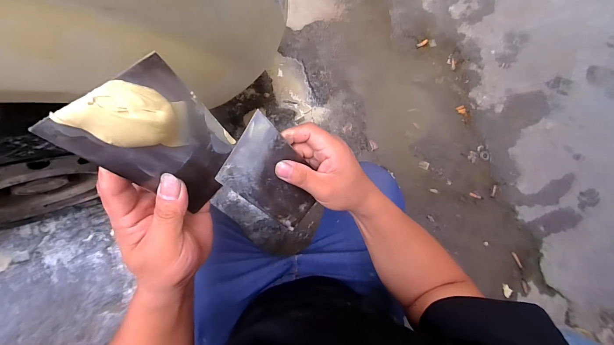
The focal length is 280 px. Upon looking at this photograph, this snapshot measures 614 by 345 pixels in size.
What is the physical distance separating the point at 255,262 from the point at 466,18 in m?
1.14

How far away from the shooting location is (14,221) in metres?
0.63

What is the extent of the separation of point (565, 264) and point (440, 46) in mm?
893

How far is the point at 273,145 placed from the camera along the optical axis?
28.0cm

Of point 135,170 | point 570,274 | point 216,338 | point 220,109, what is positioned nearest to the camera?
point 135,170

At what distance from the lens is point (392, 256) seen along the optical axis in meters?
0.35

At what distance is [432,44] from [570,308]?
105.4 centimetres

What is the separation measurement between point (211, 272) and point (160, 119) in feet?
1.30

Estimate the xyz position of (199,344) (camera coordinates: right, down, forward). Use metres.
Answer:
(-0.189, 0.304, 0.491)

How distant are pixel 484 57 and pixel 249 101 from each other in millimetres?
883

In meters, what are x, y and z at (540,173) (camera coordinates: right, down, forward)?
(0.807, 0.004, 0.962)

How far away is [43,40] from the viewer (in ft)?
0.75

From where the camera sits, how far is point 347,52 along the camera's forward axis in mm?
972

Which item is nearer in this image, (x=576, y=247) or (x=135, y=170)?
(x=135, y=170)

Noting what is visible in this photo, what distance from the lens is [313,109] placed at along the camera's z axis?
3.079 feet

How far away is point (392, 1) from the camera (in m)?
1.01

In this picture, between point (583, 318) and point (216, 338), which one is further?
point (583, 318)

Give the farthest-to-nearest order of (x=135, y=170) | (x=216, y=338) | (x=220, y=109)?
(x=220, y=109) → (x=216, y=338) → (x=135, y=170)

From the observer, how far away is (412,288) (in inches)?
14.11

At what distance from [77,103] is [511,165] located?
1194mm

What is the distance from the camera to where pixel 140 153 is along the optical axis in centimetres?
18.7

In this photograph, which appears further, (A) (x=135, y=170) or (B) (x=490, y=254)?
(B) (x=490, y=254)

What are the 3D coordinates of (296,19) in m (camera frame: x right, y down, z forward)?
(-0.036, -0.536, 0.975)
